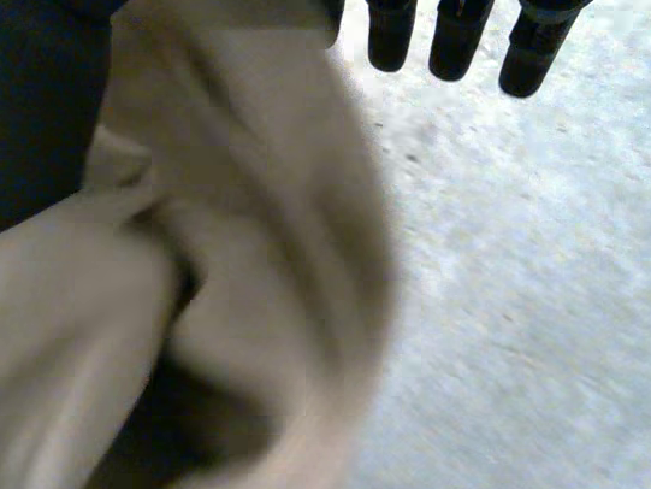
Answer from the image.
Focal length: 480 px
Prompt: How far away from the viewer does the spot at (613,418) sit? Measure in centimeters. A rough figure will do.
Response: 61cm.

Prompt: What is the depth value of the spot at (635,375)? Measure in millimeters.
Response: 607mm.

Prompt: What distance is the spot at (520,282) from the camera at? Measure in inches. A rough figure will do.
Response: 23in.

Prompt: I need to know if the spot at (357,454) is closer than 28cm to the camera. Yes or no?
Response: No.

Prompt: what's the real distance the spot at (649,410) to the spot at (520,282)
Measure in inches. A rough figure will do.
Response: 9in.

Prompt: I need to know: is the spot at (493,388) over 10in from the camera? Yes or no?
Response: Yes.

